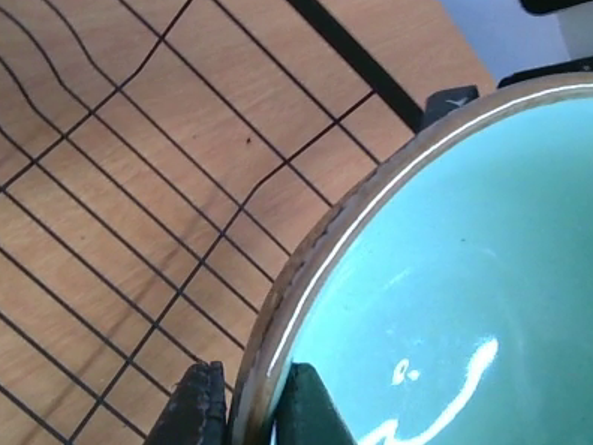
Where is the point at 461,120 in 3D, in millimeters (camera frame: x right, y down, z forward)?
(26, -16, 95)

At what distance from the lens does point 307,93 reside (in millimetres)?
525

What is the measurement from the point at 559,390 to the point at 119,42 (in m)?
0.377

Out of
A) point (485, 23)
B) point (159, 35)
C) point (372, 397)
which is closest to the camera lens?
point (372, 397)

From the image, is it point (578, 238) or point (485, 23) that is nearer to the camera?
point (578, 238)

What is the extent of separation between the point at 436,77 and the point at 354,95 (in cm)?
15.7

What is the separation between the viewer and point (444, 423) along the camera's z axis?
0.146 m

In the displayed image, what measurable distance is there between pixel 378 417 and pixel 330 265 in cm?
6.5

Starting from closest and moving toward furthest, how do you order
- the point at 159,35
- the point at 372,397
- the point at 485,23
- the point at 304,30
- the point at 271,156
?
the point at 372,397, the point at 159,35, the point at 271,156, the point at 304,30, the point at 485,23

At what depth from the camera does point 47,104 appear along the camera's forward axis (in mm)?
365

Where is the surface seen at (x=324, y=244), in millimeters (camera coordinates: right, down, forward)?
(4, 3, 86)

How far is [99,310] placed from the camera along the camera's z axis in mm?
339

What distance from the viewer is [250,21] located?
1.715ft

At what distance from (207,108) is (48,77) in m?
0.124

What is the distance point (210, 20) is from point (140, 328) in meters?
0.277

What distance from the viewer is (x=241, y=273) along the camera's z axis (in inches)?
16.24

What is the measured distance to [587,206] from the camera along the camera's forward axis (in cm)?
13.5

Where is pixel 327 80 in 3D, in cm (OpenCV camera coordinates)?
(2.9, -13.6, 55.7)

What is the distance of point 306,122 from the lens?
517 mm

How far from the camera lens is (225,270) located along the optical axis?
1.330 ft

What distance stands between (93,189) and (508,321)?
286 mm

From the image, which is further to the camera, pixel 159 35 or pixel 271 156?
pixel 271 156

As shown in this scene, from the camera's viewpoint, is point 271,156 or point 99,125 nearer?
point 99,125
